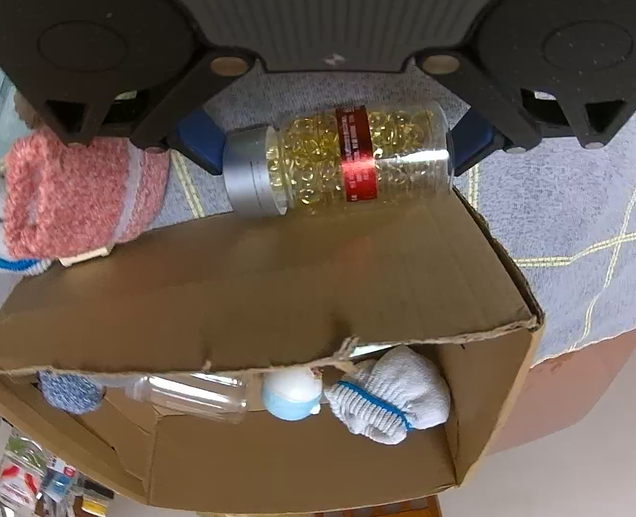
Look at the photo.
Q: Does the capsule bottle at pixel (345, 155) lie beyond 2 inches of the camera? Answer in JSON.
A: {"answer": true}
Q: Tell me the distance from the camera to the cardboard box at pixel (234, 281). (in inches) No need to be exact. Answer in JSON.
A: {"answer_in": 5}
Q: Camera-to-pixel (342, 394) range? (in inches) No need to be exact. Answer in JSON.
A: {"answer_in": 10}
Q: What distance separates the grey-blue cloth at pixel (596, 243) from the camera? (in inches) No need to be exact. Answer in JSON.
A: {"answer_in": 8}
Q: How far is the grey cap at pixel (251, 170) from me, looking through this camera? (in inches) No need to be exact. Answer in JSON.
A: {"answer_in": 5}
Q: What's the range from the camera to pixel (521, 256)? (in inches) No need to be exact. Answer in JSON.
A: {"answer_in": 9}
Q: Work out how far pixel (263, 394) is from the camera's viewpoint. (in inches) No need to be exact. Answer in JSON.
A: {"answer_in": 10}
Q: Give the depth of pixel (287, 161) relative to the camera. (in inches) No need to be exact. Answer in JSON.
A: {"answer_in": 5}
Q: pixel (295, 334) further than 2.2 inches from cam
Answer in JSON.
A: {"answer": true}
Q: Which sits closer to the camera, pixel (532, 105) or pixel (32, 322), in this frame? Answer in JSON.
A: {"answer": "pixel (532, 105)"}
